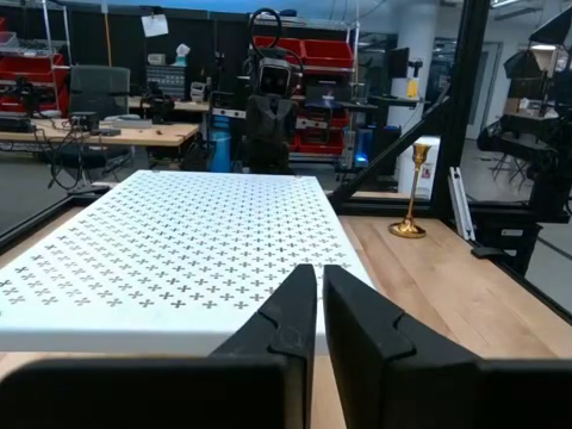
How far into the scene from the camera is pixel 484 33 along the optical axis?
0.680m

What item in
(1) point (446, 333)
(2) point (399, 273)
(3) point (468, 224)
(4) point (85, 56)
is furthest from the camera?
(4) point (85, 56)

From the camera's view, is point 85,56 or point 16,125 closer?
point 16,125

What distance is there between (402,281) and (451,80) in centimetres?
41.6

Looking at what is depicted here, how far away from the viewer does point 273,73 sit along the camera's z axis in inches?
22.86

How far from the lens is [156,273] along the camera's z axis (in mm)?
227

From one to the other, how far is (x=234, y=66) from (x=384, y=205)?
441.0cm

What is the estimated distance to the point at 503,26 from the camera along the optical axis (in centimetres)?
468.2

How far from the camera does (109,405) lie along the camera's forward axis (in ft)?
0.116

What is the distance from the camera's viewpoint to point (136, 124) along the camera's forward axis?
7.884 ft

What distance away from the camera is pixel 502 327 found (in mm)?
435

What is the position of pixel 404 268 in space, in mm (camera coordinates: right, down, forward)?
(173, 79, 562)

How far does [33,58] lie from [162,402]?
547.3 centimetres

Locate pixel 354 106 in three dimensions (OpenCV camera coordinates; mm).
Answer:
(700, -1104, 3964)

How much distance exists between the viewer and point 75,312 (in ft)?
0.604

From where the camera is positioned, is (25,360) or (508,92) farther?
(508,92)

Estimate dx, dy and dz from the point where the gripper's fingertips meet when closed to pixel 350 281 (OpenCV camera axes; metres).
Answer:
(0.005, -0.004, -0.018)

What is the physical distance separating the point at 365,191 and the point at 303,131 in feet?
12.461

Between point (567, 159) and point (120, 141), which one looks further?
point (120, 141)

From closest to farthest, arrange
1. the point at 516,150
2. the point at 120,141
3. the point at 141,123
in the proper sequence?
1. the point at 516,150
2. the point at 120,141
3. the point at 141,123

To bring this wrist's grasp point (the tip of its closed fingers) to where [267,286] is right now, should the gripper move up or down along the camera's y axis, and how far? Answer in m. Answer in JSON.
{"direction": "down", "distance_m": 0.021}

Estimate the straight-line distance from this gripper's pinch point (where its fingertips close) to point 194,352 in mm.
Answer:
97

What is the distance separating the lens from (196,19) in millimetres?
4641

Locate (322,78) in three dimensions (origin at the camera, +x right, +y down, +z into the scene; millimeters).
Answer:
(424, -1598, 4534)

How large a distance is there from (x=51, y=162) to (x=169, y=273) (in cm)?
285.6

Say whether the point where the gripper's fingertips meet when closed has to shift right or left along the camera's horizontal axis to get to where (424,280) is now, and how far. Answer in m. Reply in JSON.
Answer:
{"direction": "right", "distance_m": 0.182}

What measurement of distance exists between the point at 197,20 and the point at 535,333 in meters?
5.071
